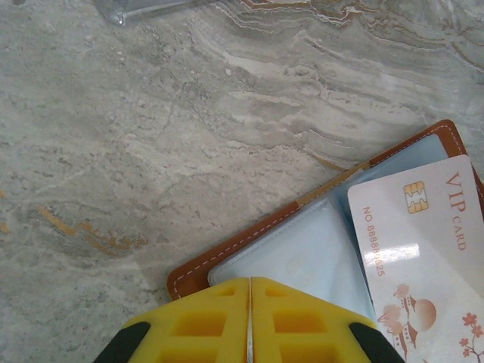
- Suppose the white credit card @ (419,224) slid a tiny bit right within the picture. Would its on-screen distance from the brown leather wallet @ (189,279) grow?
= yes
- Measuring the white credit card @ (419,224)'s sideways offset from the gripper along the camera's right-to-left axis, is it positive or negative?
= negative
